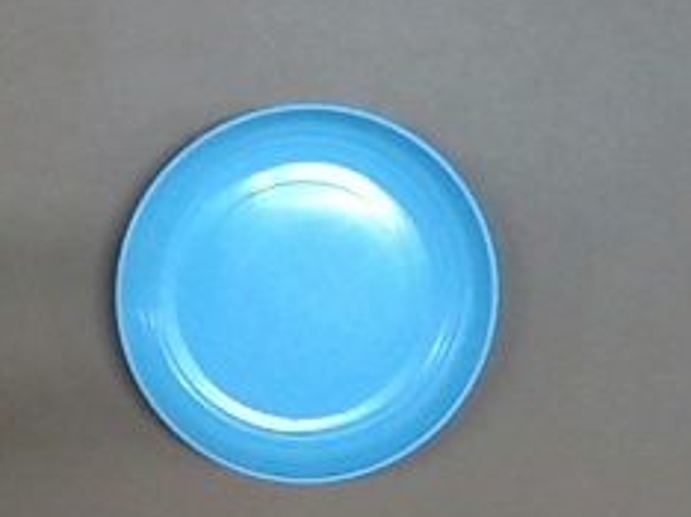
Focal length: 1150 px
**I'd like to know the width of the blue plate at (x=305, y=258). (Unit: inches)**
7.6

